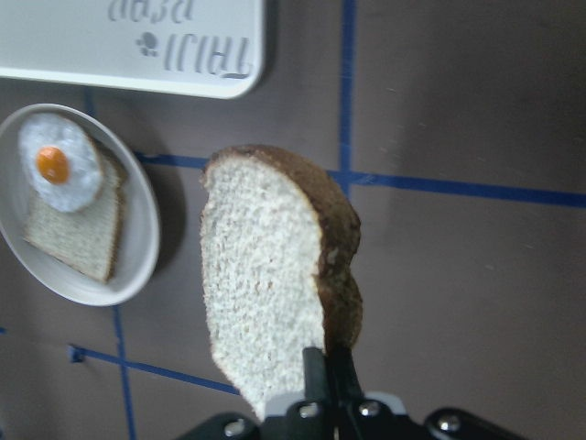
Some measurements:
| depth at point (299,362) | 15.7 centimetres |
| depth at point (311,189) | 14.4 centimetres |
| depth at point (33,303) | 50.8 centimetres |
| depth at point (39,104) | 41.8 centimetres |
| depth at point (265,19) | 32.2 centimetres |
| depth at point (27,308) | 51.3 centimetres |
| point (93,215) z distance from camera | 41.5 centimetres |
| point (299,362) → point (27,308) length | 48.6 centimetres |
